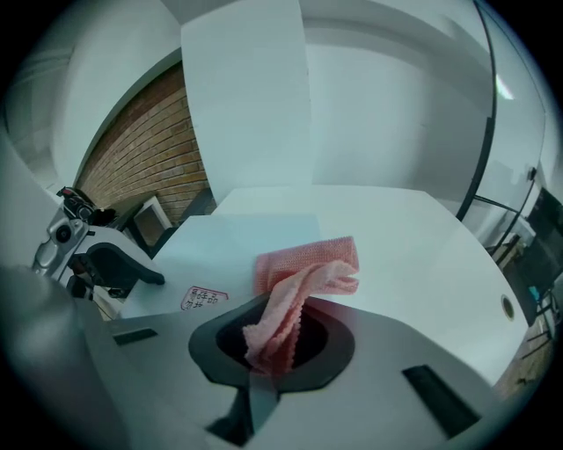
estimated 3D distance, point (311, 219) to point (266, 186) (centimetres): 32.2
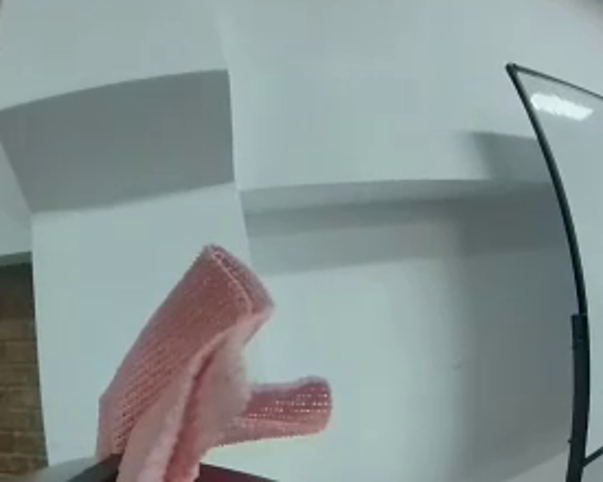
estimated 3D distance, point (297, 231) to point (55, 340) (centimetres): 58.9
